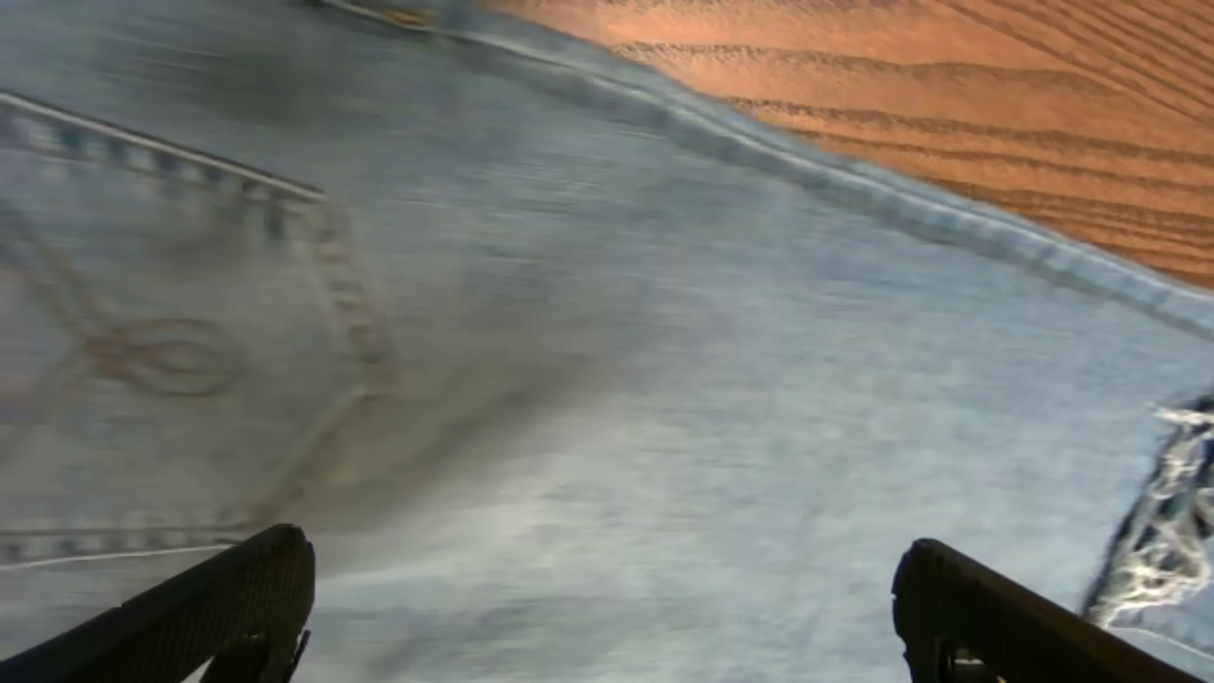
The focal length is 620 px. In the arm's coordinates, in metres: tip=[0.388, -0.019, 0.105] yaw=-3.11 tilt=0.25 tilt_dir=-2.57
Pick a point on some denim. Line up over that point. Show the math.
Denim: pixel (461, 306)
Where the gripper would land: (531, 336)
Gap right in the image: about -0.021 m
Gap up in the image: about 0.011 m
Image right, in the arm's axes = (cos(yaw), sin(yaw)) = (cos(-3.11), sin(-3.11)) = (-1.000, -0.032)
Image up, in the arm's axes = (-sin(yaw), cos(yaw)) = (0.032, -1.000)
Move = gap right * image right + gap up * image up = -0.021 * (-1.000, -0.032) + 0.011 * (0.032, -1.000) = (0.021, -0.010) m
New position = tip + move = (0.388, -0.019) + (0.021, -0.010) = (0.409, -0.029) m
Length of the move = sqrt(0.021^2 + (-0.010)^2) = 0.023 m
Lined up before moving (within 0.02 m)? 0.023 >= 0.02, so no
